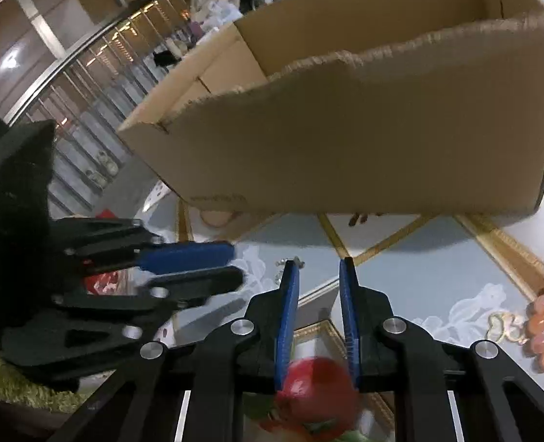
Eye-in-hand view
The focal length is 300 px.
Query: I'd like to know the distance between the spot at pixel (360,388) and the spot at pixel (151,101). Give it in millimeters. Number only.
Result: 274
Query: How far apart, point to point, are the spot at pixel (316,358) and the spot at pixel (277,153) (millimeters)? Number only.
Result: 115
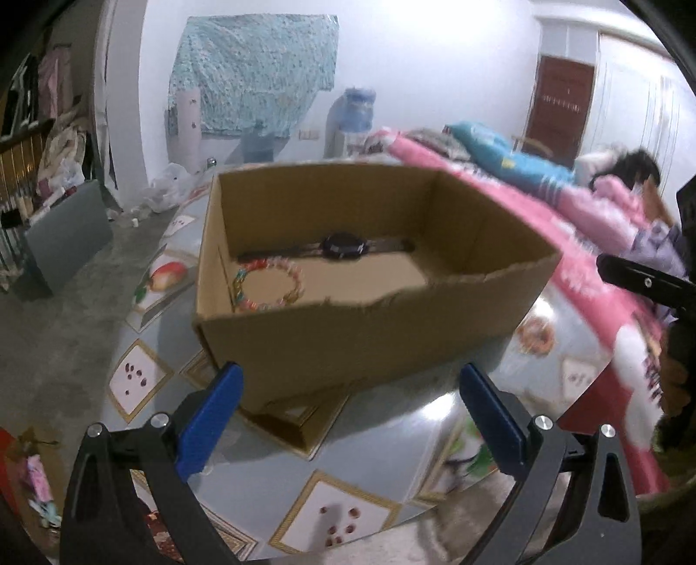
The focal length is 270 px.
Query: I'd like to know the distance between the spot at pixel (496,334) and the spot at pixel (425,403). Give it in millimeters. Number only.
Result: 107
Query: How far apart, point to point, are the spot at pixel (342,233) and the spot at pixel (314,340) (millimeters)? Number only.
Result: 233
